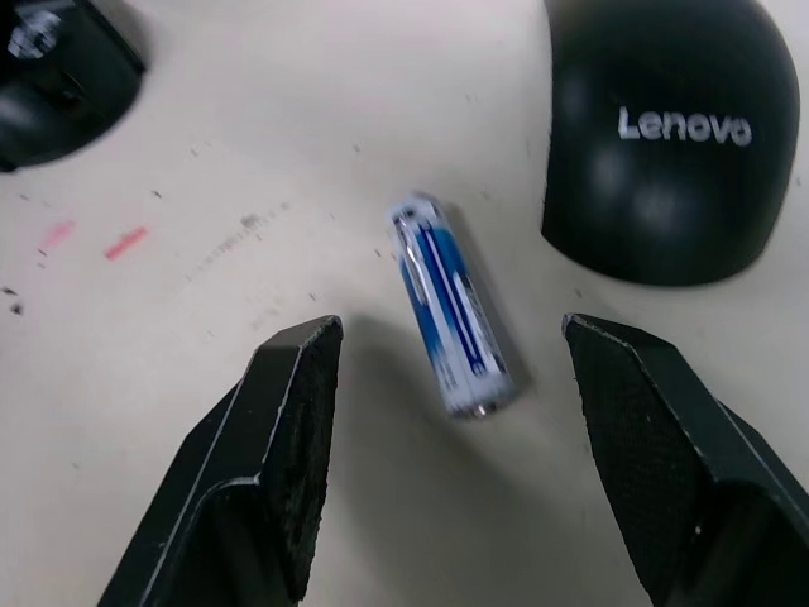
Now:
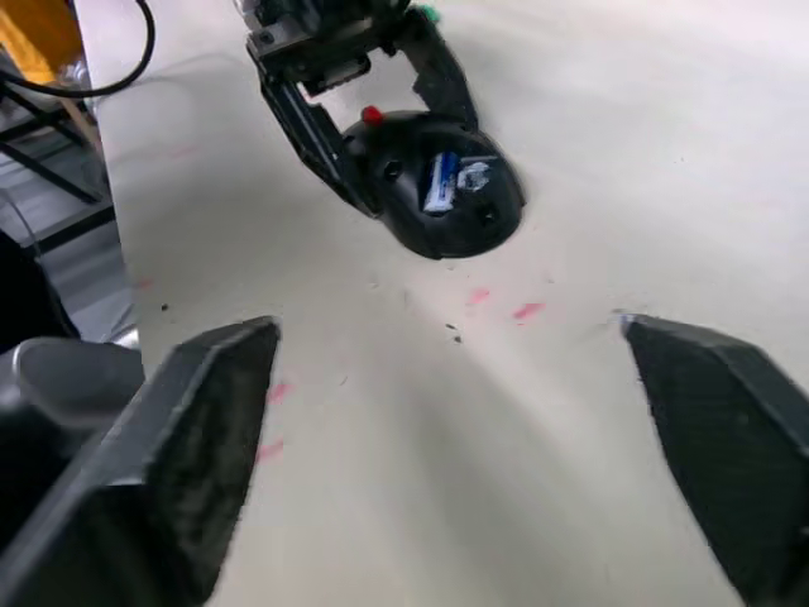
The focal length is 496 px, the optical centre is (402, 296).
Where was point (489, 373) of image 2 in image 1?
[57, 356]
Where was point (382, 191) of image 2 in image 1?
out of view
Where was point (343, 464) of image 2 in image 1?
out of view
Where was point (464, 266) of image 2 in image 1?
[44, 187]
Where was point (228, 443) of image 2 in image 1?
on the gripper
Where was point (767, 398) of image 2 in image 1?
on the gripper
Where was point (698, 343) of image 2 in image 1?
on the gripper
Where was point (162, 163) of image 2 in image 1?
out of view
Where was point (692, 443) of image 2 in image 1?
on the gripper
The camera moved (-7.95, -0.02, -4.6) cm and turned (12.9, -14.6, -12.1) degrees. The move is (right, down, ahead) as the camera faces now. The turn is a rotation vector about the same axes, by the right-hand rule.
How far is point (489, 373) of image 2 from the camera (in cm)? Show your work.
In image 1: (57, 356)
Lens distortion: small
Corrected for the turn = (57, 356) rotated by (-12.9, 14.6, 12.1) degrees = (195, 402)
Shift in x = 195 - 489 = -294 px
Pixels from centre = 195 - 402 = -207 px
Depth = (focal length × move right - pixels from centre × move ahead) / shift = (496 × (-7.95) - (-207) × (-4.6)) / (-294) = (-3943.2 - 952.2) / (-294) = -4895.4 / (-294) = 16.7 cm
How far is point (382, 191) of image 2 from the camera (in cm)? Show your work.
In image 1: out of view, so can't triangulate
Depth by eye ≈ 21.3 cm
